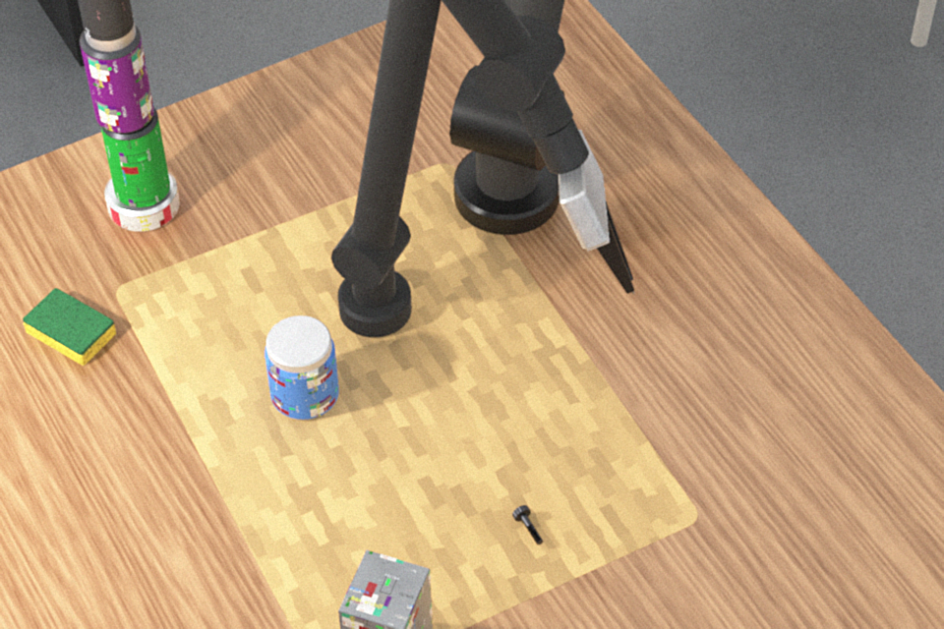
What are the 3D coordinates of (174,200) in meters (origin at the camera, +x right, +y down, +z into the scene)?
(-0.352, -0.135, 2.381)

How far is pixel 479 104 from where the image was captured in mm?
2270

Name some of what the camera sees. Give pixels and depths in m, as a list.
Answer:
- jar (302, 368): 2.137 m

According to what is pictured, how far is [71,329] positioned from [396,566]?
54.5 cm

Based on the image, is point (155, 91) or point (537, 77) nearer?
point (537, 77)

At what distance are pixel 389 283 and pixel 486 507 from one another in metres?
0.284

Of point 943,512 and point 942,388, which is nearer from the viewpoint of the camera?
point 943,512

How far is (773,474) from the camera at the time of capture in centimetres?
216.2

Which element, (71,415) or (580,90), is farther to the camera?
(580,90)

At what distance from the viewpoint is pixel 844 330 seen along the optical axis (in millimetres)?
2285

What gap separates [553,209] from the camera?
7.822 ft

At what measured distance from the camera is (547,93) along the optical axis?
6.342 ft

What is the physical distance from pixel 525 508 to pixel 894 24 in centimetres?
173.5

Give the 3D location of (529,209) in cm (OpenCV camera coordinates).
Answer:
(6.7, -12.2, 235.6)

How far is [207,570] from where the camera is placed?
2.090m

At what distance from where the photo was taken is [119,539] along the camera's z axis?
2114 mm

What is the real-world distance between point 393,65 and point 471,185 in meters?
0.455

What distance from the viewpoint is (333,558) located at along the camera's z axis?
2.097 m
